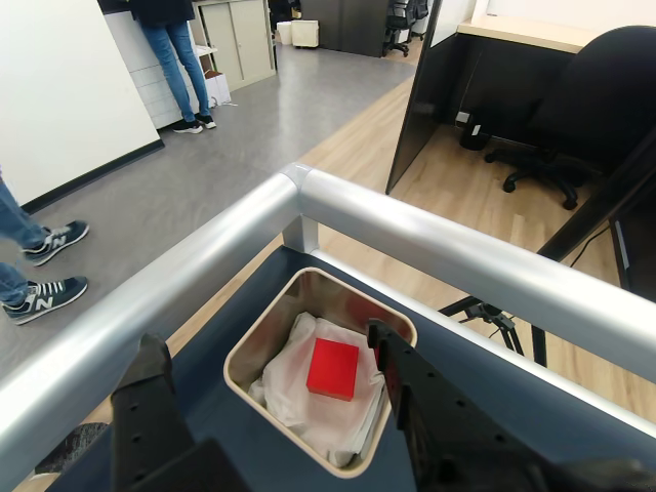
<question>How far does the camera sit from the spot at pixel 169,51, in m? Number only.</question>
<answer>1.66</answer>
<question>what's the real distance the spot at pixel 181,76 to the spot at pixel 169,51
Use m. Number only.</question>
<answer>0.12</answer>
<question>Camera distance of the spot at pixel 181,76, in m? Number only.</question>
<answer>1.76</answer>
